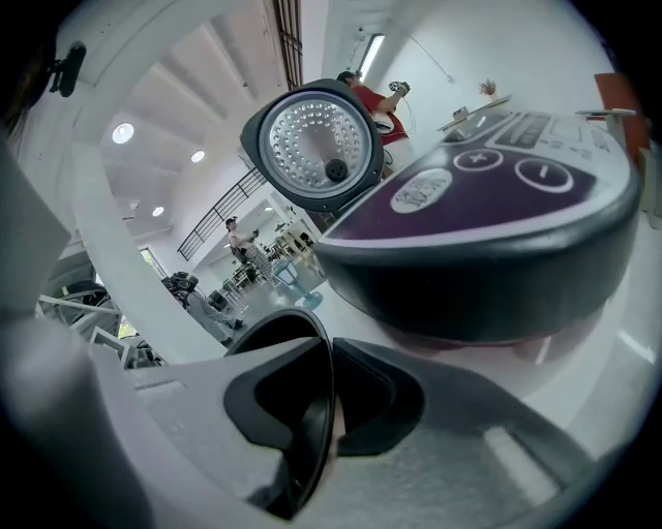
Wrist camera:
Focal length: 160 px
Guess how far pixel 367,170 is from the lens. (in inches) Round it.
12
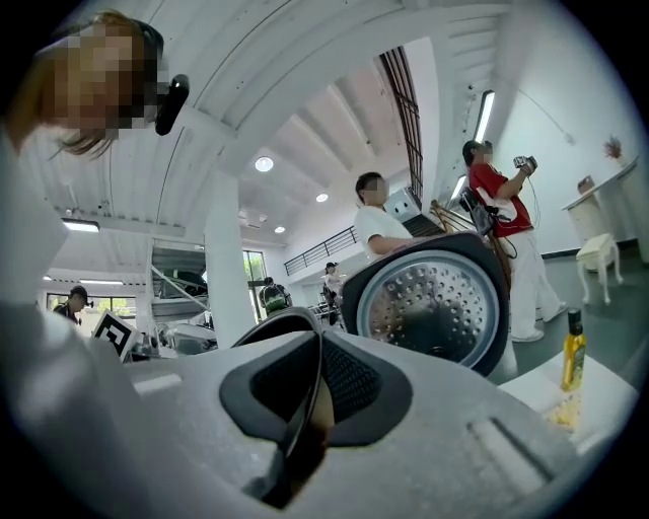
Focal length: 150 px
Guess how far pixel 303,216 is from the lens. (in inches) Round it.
286
